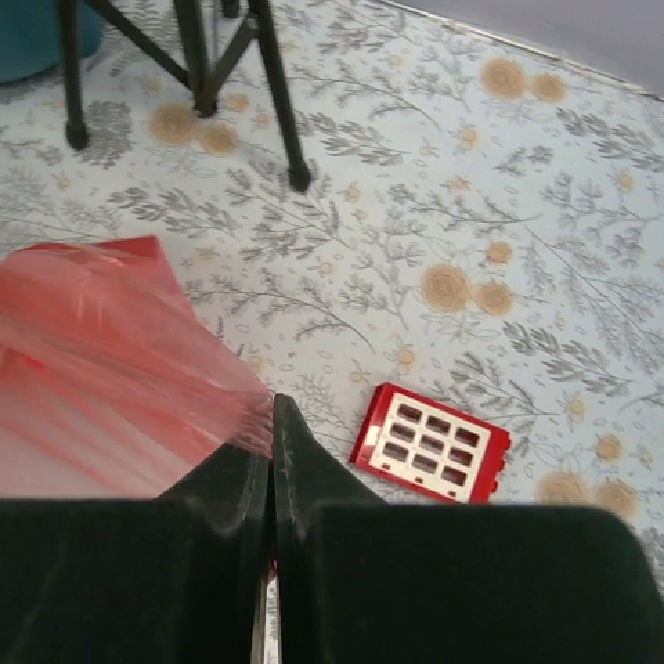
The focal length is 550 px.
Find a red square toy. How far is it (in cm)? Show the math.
Position in the image: (418, 443)
Edge pixels: (366, 422), (497, 474)
Apparent size = √((497 − 366)² + (474 − 422)²) = 141 px
Physical size ≈ 9.8 cm
Distance from the camera = focal length × physical size ÷ apparent size = 550 × 9.8 ÷ 141 = 38.2 cm
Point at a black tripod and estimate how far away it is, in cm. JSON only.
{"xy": [202, 79], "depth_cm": 40.6}
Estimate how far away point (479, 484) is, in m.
0.37
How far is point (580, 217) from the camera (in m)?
0.45
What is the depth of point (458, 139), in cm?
46.1
